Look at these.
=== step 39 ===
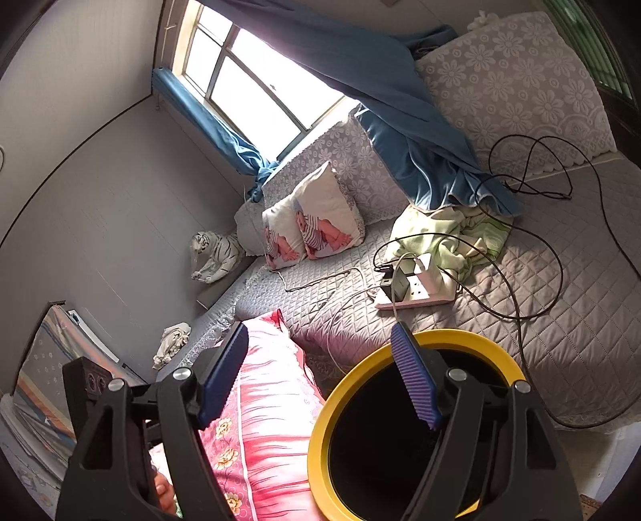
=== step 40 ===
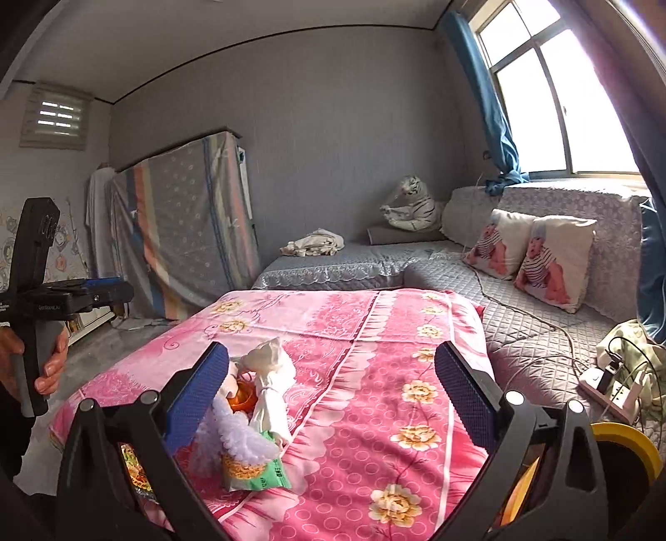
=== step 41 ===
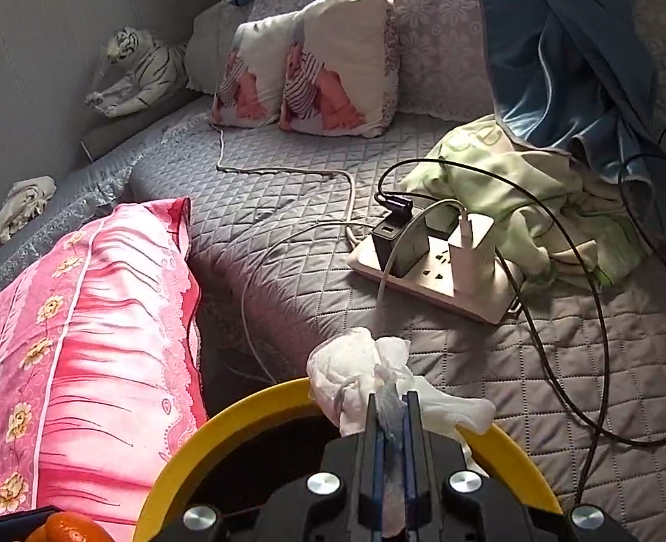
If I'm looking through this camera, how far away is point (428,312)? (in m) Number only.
0.4

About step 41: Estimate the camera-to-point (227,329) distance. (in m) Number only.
0.7

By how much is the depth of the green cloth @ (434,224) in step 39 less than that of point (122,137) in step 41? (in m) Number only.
1.3

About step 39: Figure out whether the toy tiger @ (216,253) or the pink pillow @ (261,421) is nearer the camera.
pink pillow

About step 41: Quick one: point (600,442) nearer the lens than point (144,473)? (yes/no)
yes

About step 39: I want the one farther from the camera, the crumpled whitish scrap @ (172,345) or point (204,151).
point (204,151)

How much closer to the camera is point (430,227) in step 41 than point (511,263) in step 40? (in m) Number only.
0.6

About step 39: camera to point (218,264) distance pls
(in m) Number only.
2.3

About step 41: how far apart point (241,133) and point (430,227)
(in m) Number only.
0.9

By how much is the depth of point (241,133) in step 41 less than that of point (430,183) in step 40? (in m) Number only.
1.2

